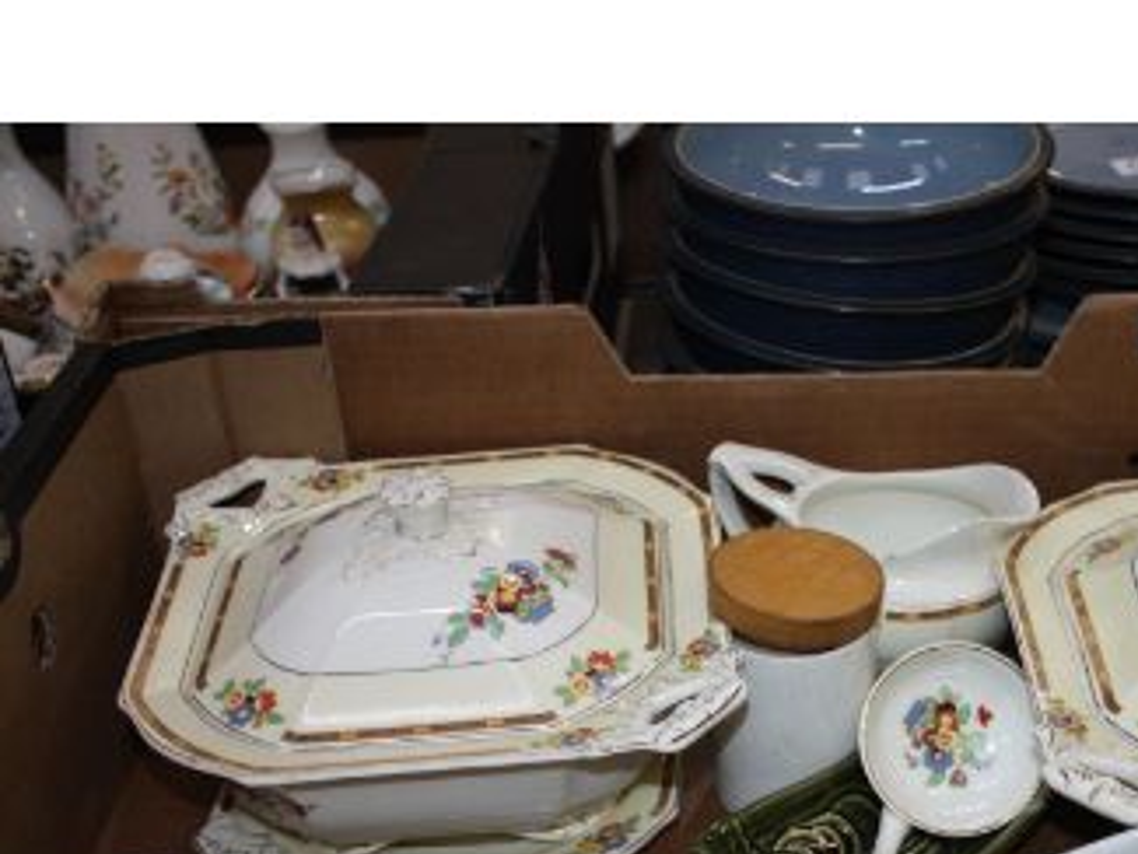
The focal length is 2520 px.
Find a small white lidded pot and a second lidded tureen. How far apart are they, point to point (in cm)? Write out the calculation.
Small white lidded pot: pixel (793, 652), depth ≈ 101.4 cm
Second lidded tureen: pixel (435, 638), depth ≈ 99.3 cm
Gap in the image plane ≈ 14.1 cm
Depth gap = 101.4 - 99.3 = 2.1 cm
Total distance = √(gap in the image plane² + depth gap²) = √(14.1² + 2.1²) = 14.3 cm
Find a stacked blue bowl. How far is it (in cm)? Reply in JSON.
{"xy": [852, 246], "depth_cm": 111.3}
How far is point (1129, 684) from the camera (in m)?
0.999
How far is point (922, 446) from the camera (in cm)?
115.3
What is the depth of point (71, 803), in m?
1.058
